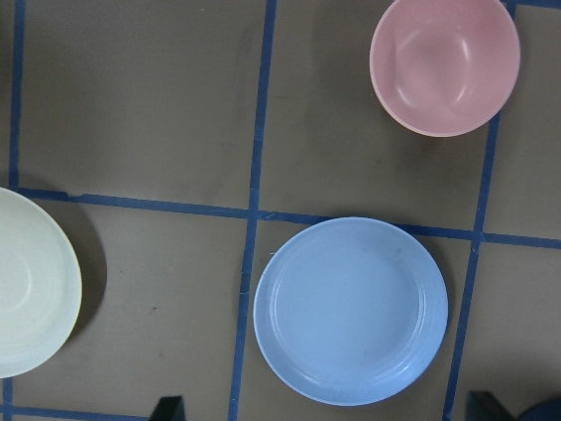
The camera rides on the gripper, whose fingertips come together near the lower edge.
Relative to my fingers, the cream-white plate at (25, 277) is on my left.
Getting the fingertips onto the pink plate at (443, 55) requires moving 14.0 centimeters to the right, 20.4 centimeters up and 31.9 centimeters forward.
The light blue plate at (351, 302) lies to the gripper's right.
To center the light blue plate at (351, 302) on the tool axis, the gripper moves 5.4 centimeters to the right and 4.8 centimeters down.
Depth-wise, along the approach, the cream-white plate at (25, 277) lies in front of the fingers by 31.5 centimeters.
